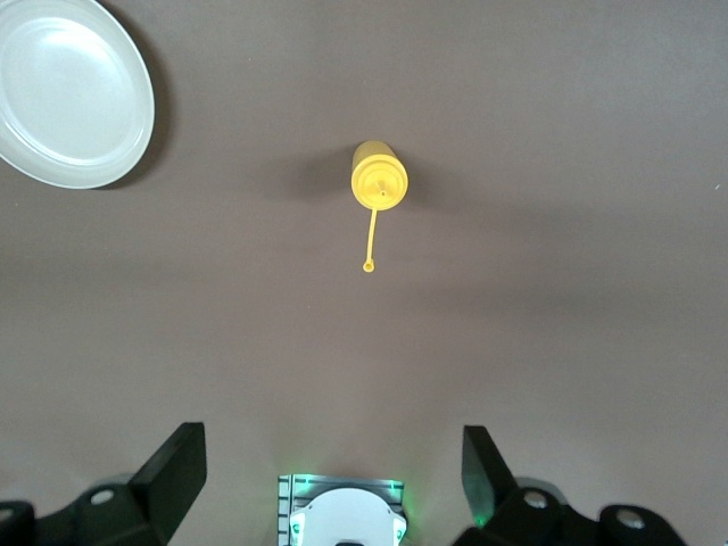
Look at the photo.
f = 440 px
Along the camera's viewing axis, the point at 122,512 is 101 millimetres out.
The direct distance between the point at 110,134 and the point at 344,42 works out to 273 millimetres.
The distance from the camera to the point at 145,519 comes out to 109 millimetres.
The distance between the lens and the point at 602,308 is 580 millimetres.
